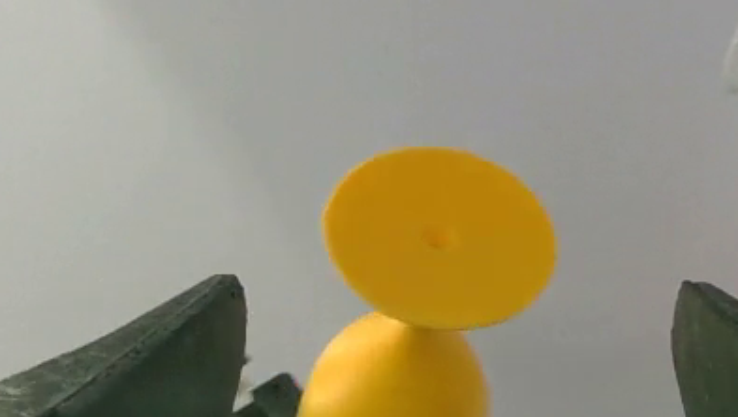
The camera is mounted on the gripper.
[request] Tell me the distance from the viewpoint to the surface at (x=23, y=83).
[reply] 0.826 metres.
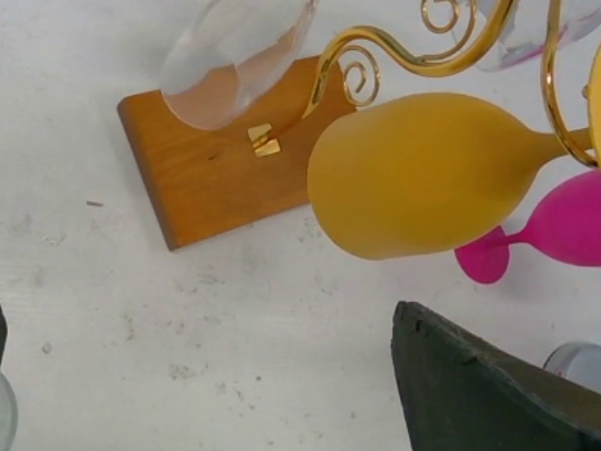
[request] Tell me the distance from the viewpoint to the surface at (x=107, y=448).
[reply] 0.441 metres.
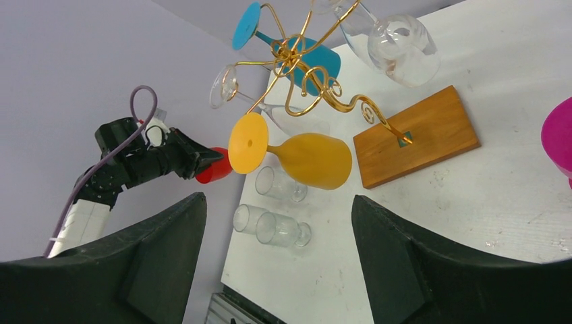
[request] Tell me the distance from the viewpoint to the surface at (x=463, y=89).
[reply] 0.510 metres.
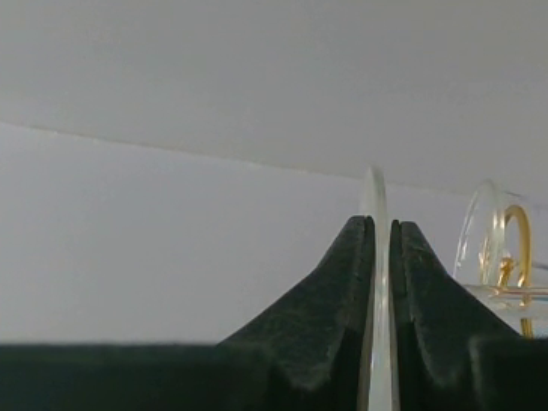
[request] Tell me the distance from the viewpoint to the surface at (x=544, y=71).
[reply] 0.475 metres.
